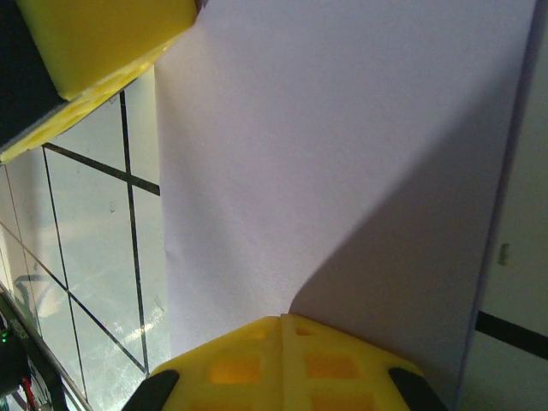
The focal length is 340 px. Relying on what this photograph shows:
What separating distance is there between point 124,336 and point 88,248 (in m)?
0.05

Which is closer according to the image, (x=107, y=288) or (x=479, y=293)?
(x=479, y=293)

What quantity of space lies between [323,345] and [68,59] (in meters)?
0.08

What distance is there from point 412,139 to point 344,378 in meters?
0.05

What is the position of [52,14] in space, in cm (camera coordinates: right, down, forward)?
(-4.0, -3.5, 6.1)

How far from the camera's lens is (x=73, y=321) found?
237 mm

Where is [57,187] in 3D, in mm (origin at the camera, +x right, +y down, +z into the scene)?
(-125, -12, 193)

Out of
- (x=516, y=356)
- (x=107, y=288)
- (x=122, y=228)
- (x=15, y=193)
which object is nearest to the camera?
(x=516, y=356)

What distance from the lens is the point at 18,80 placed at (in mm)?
64

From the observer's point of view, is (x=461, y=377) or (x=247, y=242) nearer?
(x=461, y=377)

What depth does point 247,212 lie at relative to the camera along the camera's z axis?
0.307ft

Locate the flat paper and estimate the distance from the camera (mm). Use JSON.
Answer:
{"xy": [342, 154], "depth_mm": 71}

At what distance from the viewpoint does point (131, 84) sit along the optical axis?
117mm

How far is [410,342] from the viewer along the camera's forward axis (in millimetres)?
70

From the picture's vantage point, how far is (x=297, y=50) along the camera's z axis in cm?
7.2

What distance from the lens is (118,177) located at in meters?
0.14

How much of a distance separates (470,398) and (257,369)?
0.04 metres

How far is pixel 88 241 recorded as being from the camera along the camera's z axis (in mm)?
180
